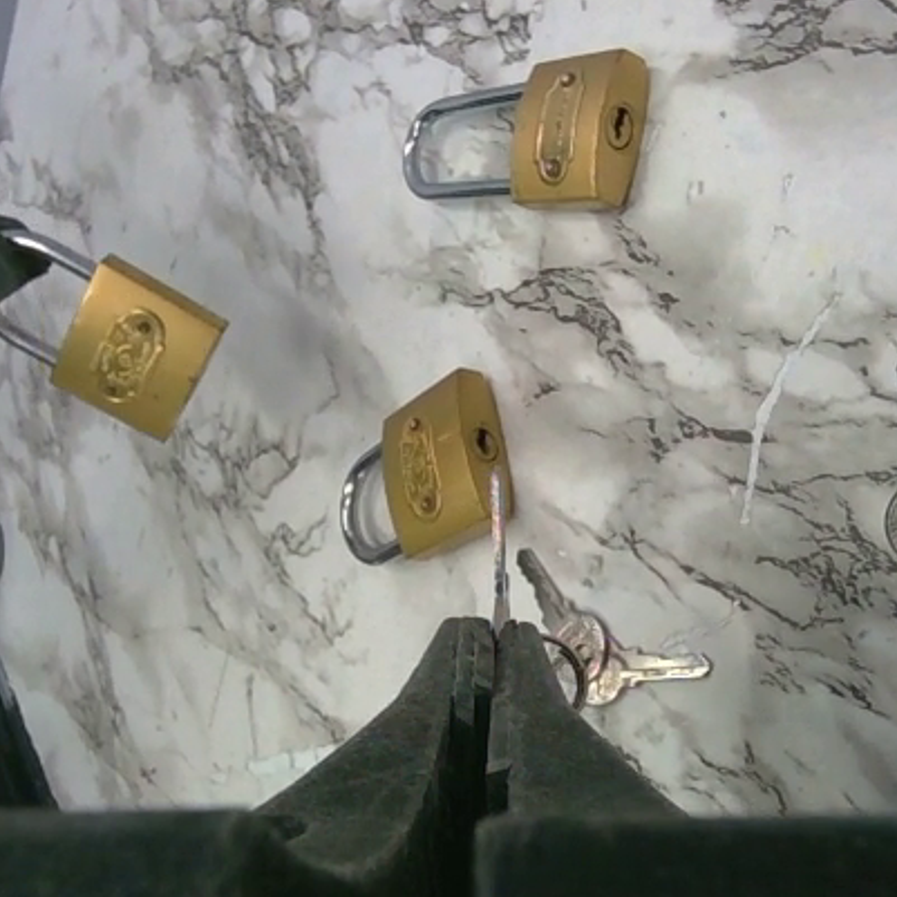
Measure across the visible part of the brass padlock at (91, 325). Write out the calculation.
Physical span ~ 3.5 cm
Opposite edges: (59, 388), (126, 261)
Apparent span = sqrt((126 - 59)**2 + (388 - 261)**2) = 144 px
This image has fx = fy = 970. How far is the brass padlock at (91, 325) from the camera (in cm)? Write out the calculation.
Depth = focal length * physical span / apparent span = 970 * 3.5 / 144 = 23.6 cm
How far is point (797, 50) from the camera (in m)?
0.172
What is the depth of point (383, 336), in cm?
26.0
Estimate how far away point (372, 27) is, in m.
0.269
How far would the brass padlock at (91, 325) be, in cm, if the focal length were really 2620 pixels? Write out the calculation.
Depth = focal length * physical span / apparent span = 2620 * 3.5 / 144 = 63.7 cm
